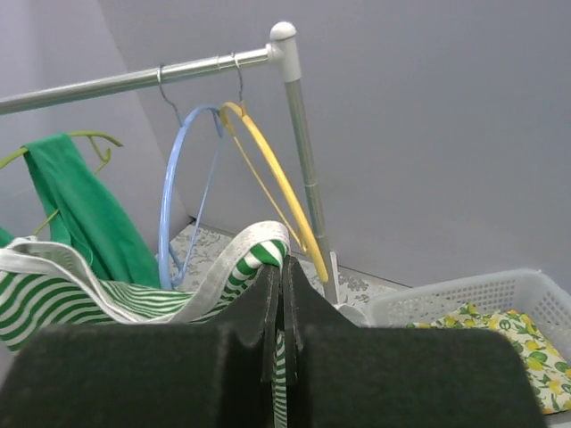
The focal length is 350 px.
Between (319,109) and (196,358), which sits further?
(319,109)

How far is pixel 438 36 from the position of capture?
1.649 feet

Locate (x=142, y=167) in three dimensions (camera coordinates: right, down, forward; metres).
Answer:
(-0.391, -0.138, 0.951)

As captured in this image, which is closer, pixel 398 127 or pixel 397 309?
pixel 398 127

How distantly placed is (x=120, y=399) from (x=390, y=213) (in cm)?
73.5

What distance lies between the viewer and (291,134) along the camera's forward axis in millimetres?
733

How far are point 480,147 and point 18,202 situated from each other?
0.876 meters

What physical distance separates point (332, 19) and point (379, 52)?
94mm

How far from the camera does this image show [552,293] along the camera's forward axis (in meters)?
0.618

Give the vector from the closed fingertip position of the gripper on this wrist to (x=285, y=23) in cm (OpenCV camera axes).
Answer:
(0.2, -24.0, 24.6)

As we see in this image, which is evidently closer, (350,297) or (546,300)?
(546,300)

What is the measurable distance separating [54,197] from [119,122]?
38.3cm

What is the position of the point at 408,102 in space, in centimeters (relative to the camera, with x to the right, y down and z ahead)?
(20.2, -19.0, 57.7)

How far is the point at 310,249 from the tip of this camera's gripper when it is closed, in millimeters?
226

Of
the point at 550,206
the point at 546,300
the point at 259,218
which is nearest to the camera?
the point at 550,206

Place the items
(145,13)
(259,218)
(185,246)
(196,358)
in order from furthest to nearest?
(185,246) > (259,218) > (145,13) > (196,358)

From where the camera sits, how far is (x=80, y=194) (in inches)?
22.90

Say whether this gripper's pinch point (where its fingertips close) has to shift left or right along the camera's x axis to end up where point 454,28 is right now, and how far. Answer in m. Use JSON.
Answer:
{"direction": "right", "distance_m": 0.239}

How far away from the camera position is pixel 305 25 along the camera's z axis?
0.587m

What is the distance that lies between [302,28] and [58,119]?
21.56 inches

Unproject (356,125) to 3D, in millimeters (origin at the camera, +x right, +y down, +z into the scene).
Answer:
(131, -171, 647)

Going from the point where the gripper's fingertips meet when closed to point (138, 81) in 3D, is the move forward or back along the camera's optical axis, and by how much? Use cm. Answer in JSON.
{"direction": "forward", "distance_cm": 26.1}

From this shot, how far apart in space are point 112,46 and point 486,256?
3.055 ft

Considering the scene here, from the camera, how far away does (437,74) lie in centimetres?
53.1

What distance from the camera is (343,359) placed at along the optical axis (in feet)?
0.104

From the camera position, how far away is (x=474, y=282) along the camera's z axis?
2.146 feet

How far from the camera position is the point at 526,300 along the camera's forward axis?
2.171ft
